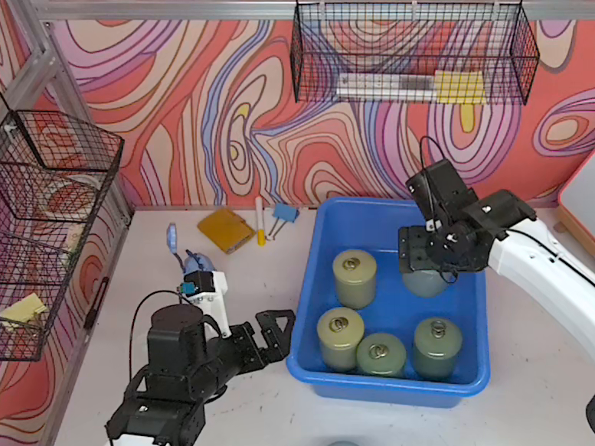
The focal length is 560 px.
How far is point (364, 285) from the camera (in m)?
1.02
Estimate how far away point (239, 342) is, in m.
0.72
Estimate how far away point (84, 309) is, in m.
1.10
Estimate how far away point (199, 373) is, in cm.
66.2
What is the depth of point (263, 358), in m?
0.72
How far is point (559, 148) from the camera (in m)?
1.16
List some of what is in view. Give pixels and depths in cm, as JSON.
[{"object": "green tea canister", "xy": [438, 340], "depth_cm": 91.4}, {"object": "yellow-green tea canister", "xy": [339, 329], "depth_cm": 91.8}, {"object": "blue binder clip", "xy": [282, 213], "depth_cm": 120.9}, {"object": "yellow sponge in basket", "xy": [29, 306], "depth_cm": 72.8}, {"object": "yellow square pad", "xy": [225, 228], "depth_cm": 118.0}, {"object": "clear tube in basket", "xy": [407, 86], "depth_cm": 82.8}]
